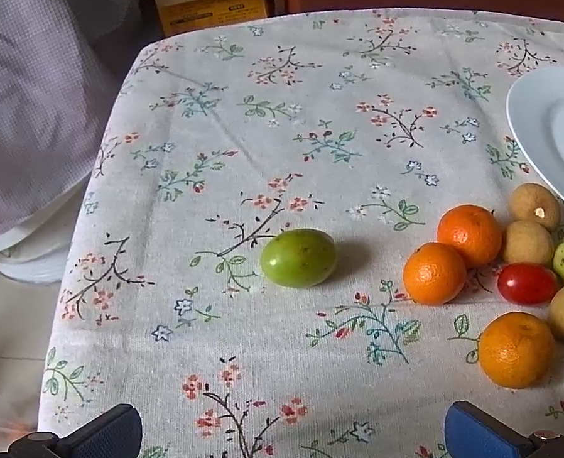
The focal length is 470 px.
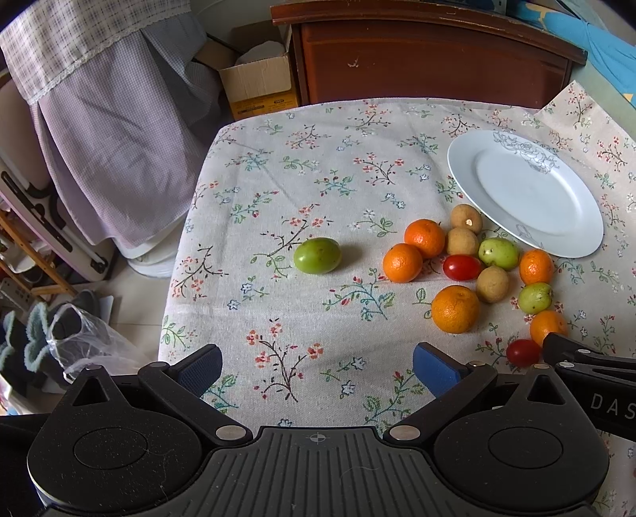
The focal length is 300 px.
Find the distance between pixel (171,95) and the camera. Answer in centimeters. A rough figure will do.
38 cm or so.

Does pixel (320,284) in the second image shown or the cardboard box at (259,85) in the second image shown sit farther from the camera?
Looks like the cardboard box at (259,85) in the second image shown.

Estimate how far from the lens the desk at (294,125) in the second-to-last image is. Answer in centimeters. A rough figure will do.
I'd say 30 cm.

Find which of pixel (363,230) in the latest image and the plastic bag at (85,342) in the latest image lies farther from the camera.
The plastic bag at (85,342) in the latest image sits farther back.

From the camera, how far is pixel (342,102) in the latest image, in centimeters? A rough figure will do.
I'd estimate 36 cm.

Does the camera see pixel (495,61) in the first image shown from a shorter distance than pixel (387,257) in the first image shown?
nope

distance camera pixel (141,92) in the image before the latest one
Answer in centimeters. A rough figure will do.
About 34 cm from the camera.

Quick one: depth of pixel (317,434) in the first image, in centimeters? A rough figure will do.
17 cm or so.

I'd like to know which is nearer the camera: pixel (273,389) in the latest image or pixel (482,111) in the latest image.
Looks like pixel (273,389) in the latest image.

